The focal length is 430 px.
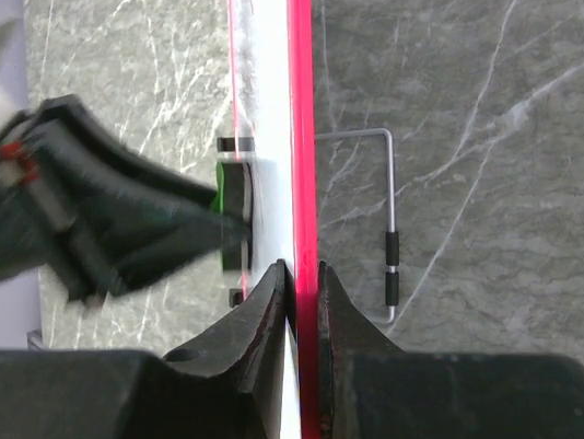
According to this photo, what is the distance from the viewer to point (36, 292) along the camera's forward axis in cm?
81.0

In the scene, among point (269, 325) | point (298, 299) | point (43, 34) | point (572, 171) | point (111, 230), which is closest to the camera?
point (269, 325)

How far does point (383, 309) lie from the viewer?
34.4 centimetres

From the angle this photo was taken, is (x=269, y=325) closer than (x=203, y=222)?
Yes

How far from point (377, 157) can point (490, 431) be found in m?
0.314

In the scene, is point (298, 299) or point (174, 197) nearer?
point (298, 299)

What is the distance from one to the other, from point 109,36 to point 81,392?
60.4 centimetres

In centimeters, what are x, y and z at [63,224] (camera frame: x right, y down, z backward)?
(-11.0, 0.3, -21.3)

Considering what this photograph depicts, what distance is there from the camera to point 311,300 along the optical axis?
0.106 meters

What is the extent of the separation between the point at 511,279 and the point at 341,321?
9.15 inches

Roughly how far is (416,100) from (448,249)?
11.1cm

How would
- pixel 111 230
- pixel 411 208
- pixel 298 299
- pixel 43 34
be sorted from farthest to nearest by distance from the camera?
pixel 43 34 → pixel 411 208 → pixel 111 230 → pixel 298 299

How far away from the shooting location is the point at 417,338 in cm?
32.8

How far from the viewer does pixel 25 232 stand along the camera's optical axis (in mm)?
209

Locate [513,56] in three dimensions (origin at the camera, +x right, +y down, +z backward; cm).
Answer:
(14.1, -10.4, -26.3)

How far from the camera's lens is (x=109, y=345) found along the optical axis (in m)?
0.642

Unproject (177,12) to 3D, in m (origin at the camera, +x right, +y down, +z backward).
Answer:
(-0.120, -0.219, -0.461)

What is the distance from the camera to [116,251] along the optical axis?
23.4cm

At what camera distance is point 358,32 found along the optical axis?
0.330 metres

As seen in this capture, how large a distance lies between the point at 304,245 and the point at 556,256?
0.220m

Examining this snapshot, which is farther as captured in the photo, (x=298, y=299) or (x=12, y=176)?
(x=12, y=176)

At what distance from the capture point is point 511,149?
0.886 ft

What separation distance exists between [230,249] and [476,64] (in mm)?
201
